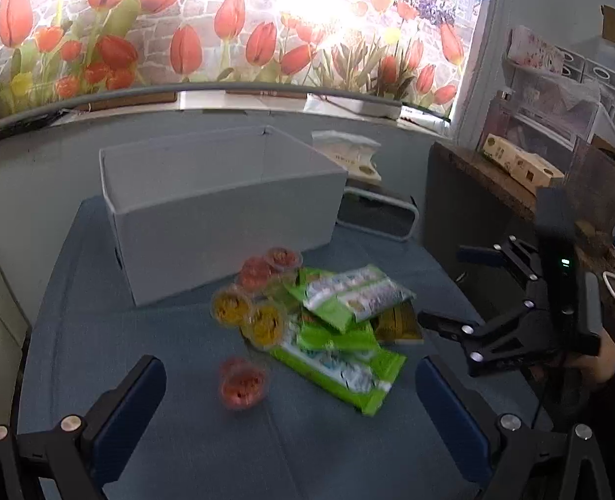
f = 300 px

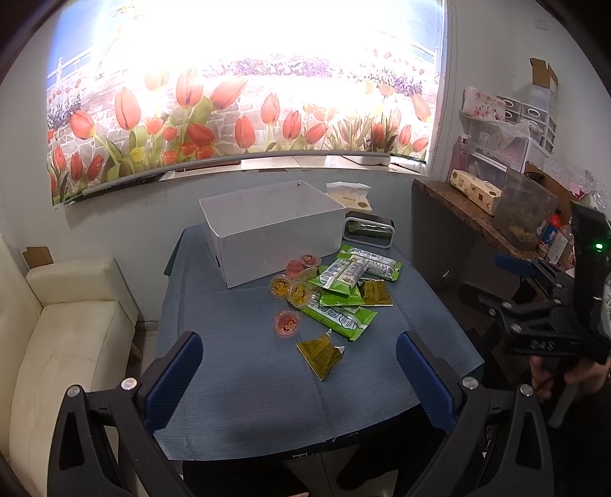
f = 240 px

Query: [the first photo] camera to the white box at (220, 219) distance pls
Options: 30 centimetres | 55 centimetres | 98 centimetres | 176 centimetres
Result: 30 centimetres
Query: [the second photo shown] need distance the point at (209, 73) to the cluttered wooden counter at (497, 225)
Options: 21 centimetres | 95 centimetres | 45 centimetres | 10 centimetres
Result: 95 centimetres
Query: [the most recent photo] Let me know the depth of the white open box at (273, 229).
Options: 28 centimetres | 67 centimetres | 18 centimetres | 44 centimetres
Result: 44 centimetres
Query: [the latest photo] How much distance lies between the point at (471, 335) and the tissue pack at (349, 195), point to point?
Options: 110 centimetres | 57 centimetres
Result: 110 centimetres
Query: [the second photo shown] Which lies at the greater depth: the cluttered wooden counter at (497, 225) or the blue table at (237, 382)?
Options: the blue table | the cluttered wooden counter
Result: the cluttered wooden counter
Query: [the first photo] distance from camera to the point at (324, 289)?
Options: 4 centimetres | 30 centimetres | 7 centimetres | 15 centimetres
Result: 30 centimetres
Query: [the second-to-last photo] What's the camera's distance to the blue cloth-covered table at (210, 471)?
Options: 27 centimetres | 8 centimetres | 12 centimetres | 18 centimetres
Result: 18 centimetres
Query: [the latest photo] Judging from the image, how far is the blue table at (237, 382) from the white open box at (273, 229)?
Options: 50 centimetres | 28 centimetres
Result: 28 centimetres
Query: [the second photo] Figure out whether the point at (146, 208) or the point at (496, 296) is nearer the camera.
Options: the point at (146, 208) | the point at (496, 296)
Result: the point at (496, 296)
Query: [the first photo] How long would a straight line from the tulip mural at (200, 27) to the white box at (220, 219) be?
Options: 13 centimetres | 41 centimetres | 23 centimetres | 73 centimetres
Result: 41 centimetres
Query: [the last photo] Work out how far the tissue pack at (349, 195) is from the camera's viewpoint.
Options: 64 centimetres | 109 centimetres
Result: 64 centimetres
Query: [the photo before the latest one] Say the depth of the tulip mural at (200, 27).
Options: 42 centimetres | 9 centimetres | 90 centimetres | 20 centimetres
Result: 42 centimetres
